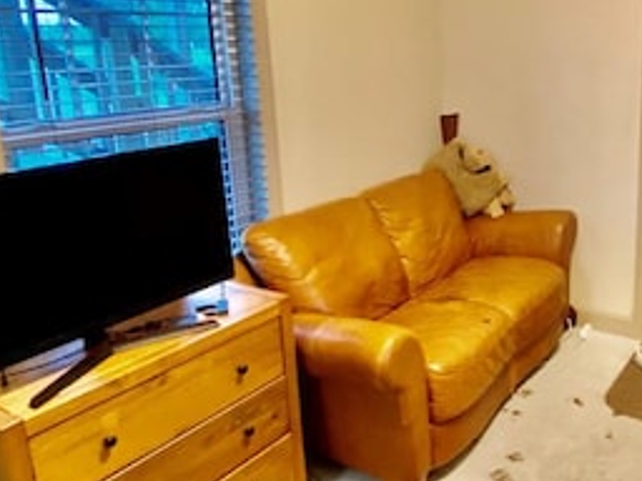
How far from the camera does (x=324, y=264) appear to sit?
2586mm

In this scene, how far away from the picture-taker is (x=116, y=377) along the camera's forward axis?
1.78 metres

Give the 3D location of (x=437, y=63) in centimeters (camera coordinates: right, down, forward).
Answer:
(63, -94, 344)

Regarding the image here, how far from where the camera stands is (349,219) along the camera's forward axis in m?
2.81

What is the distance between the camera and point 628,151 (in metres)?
2.92

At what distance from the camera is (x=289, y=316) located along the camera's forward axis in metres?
2.16

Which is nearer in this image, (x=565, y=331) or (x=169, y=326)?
(x=169, y=326)

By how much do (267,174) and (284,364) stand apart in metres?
0.86

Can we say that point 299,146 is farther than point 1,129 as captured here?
Yes

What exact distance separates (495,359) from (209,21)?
5.34ft

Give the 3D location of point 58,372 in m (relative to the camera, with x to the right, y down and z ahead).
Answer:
(-0.57, 0.29, 1.82)

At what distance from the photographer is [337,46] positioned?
2887 mm

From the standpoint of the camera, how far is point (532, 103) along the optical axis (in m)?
3.18

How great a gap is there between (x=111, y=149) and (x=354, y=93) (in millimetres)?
1072

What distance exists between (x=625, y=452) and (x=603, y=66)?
5.58ft

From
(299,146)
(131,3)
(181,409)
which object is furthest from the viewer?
(299,146)

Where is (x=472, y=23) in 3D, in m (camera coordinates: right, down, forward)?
(0.78, -1.12, 3.27)

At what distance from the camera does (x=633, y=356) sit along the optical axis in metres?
3.00

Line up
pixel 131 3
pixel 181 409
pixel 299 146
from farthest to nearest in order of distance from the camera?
pixel 299 146 → pixel 131 3 → pixel 181 409

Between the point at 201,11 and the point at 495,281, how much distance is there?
1578mm

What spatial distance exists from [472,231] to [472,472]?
1268 millimetres

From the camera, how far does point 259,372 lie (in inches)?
83.0

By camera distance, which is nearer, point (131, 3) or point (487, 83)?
point (131, 3)
